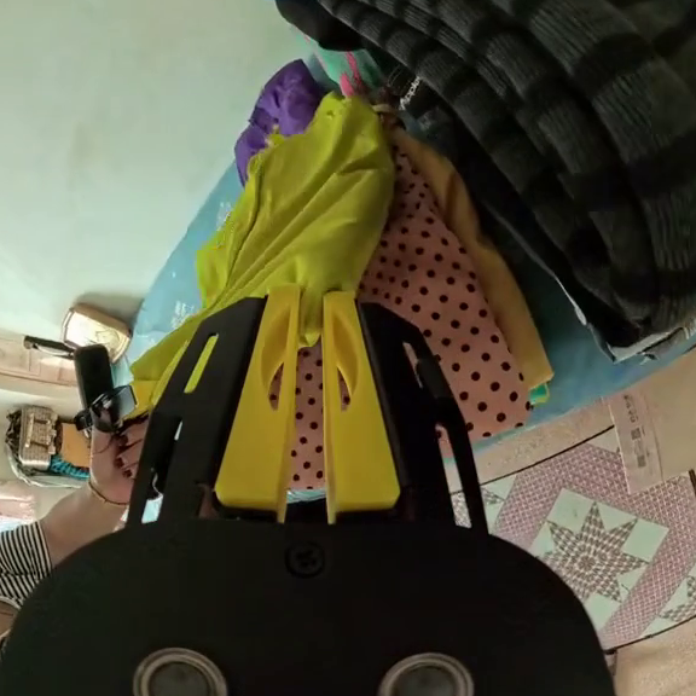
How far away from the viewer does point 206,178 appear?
1.243 m

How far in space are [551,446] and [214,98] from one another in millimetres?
1631

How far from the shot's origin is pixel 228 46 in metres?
0.786

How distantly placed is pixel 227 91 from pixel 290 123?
0.454 m

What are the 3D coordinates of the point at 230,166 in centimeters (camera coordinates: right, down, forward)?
(-49.0, -76.0, 122.4)

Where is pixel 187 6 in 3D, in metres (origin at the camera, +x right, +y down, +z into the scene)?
(-0.474, -1.046, 0.612)

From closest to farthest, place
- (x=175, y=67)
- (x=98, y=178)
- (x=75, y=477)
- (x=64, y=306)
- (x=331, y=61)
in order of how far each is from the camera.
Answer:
(x=331, y=61)
(x=175, y=67)
(x=98, y=178)
(x=64, y=306)
(x=75, y=477)

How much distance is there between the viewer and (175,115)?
946 millimetres

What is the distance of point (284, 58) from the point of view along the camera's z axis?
35.01 inches

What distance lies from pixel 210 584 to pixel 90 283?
6.931 feet

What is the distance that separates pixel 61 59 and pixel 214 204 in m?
0.846

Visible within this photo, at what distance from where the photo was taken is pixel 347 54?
0.479 metres

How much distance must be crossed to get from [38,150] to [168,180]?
23.26 inches

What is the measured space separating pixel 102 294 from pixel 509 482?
2.218m

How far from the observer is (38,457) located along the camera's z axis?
2518 mm

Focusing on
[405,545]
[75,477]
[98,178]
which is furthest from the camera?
[75,477]

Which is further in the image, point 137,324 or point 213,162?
point 137,324

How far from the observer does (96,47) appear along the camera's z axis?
0.596m

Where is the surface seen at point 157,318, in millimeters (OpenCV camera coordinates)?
(-961, -129, 1532)

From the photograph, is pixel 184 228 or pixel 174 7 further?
pixel 184 228

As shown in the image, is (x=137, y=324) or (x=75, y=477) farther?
(x=75, y=477)

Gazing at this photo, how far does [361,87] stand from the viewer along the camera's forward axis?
0.500m

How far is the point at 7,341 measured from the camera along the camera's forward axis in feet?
6.036
